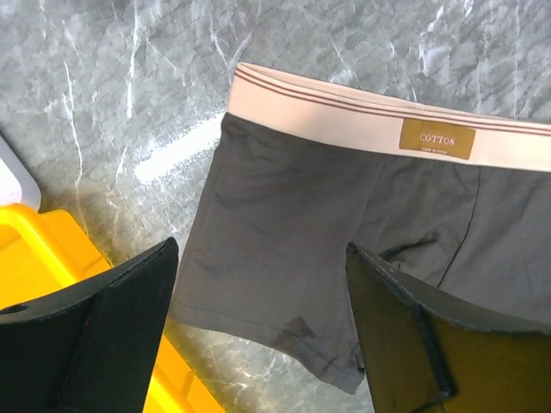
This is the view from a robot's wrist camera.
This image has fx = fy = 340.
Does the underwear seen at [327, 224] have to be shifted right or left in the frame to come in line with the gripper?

left

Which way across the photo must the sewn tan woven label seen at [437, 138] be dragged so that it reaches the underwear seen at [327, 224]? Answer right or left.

left

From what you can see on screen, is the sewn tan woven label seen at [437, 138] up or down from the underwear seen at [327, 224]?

up

